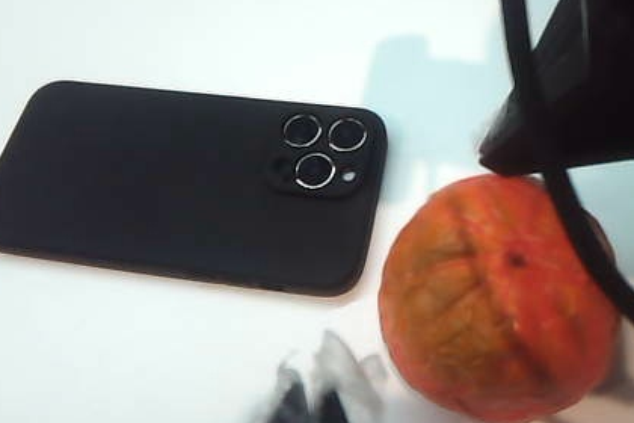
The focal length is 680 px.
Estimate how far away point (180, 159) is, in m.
0.28
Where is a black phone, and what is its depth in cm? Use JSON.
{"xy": [240, 191], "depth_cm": 27.3}
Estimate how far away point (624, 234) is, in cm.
25.6
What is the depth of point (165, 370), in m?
0.25
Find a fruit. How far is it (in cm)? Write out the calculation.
Position in the image: (500, 327)
Endpoints: (427, 204), (549, 413)
Span in the image = √((549 − 427)² + (413 − 204)²) = 242 px
True span ≈ 6.5 cm
Depth = focal length × true span ÷ span in the image = 680 × 6.5 ÷ 242 = 18.3 cm
